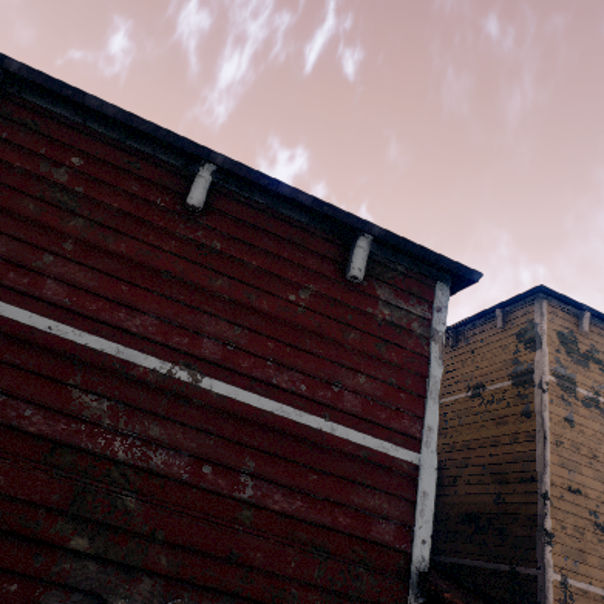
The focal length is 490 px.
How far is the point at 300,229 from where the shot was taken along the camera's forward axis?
17.0ft

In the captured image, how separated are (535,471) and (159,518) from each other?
9.51m

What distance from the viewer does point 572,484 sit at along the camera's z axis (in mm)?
10939

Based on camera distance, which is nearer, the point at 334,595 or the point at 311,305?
the point at 334,595

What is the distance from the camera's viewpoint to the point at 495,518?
11295 mm

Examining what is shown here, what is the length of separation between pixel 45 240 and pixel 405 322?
3.57 metres

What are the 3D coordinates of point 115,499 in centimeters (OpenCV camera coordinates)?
(-139, 146, 348)

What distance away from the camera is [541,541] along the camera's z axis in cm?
1012

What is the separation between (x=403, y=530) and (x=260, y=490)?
4.52 ft

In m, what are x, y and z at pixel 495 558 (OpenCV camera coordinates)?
(3.92, 5.34, 10.90)

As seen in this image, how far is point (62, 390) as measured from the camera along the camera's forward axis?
3.59 m

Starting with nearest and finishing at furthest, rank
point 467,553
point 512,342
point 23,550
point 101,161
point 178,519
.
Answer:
1. point 23,550
2. point 178,519
3. point 101,161
4. point 467,553
5. point 512,342

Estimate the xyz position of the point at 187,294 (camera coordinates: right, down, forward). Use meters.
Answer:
(-1.04, -0.07, 4.34)

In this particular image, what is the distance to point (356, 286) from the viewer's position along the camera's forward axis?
204 inches

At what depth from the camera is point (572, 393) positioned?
39.1 feet

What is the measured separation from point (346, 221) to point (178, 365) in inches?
90.4

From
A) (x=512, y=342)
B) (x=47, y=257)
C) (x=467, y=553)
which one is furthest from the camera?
(x=512, y=342)

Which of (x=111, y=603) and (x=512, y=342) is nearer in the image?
(x=111, y=603)

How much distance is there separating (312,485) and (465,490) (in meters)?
9.39

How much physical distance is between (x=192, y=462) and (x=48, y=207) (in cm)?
250

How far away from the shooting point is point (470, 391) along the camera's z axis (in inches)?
532

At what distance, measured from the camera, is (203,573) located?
11.8ft
